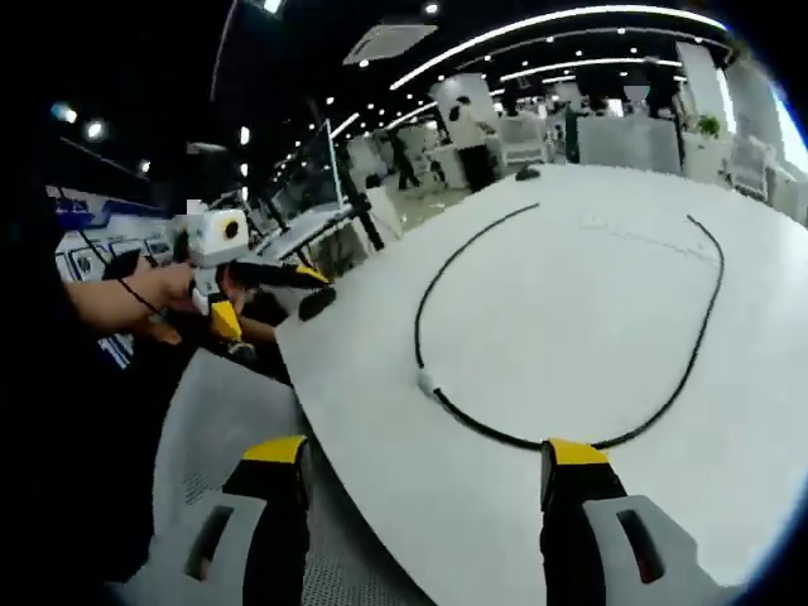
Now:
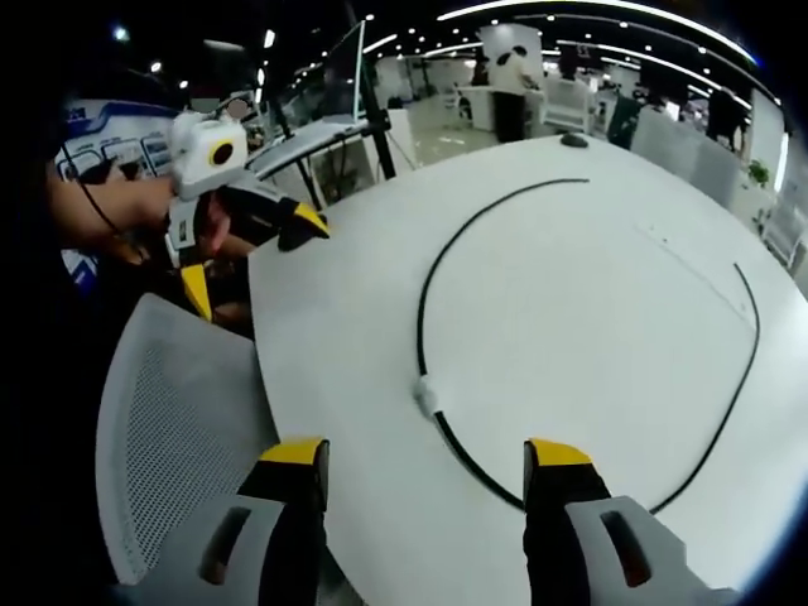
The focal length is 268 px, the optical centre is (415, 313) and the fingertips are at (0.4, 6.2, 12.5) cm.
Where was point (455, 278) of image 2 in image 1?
[442, 307]
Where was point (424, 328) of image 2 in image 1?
[421, 341]
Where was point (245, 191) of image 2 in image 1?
[251, 263]
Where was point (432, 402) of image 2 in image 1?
[430, 383]
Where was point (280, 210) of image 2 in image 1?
[284, 272]
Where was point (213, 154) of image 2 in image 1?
[225, 230]
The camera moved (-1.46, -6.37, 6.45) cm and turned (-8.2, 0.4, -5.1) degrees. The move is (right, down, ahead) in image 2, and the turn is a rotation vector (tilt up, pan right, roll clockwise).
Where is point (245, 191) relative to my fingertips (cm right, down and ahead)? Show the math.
In image 1: (251, 263)
Lens distortion: too large to triangulate
Estimated depth ≈ 20.9 cm
Right of the camera ≈ -17.2 cm
Down from the camera ≈ -12.4 cm
Offset = (right, down, depth) − fingertips = (-17.2, -12.4, 20.9) − (0.4, 6.2, 12.5) = (-17.6, -18.6, 8.4) cm
Between the fingers? no
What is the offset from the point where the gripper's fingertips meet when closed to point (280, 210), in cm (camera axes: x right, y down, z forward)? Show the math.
In image 1: (284, 272)
Lens distortion: too large to triangulate
Estimated depth ≈ 23.9 cm
Right of the camera ≈ -14.1 cm
Down from the camera ≈ -10.8 cm
Offset = (right, down, depth) − fingertips = (-14.1, -10.8, 23.9) − (0.4, 6.2, 12.5) = (-14.5, -17.0, 11.4) cm
Between the fingers? no
